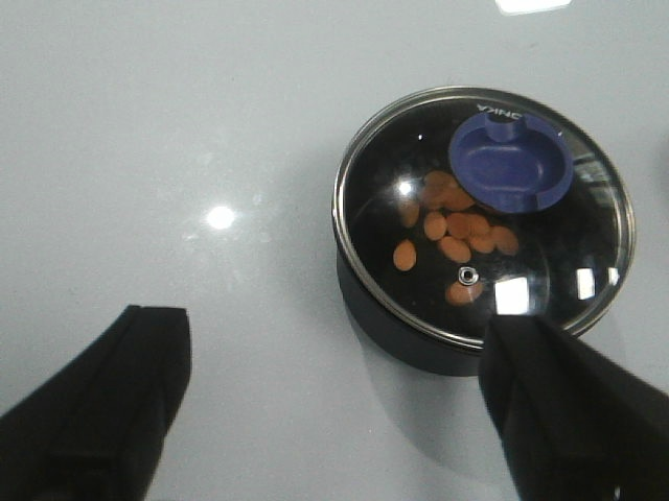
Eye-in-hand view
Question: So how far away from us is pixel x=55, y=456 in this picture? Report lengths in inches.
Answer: About 2.7 inches

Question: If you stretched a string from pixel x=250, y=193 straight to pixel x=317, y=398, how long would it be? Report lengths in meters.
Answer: About 0.163 meters

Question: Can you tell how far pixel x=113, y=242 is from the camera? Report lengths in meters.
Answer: About 0.383 meters

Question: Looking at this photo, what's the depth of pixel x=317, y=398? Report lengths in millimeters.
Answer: About 340 millimeters

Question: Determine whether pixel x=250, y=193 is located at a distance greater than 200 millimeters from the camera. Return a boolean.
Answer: True

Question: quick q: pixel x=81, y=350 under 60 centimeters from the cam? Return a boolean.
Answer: True

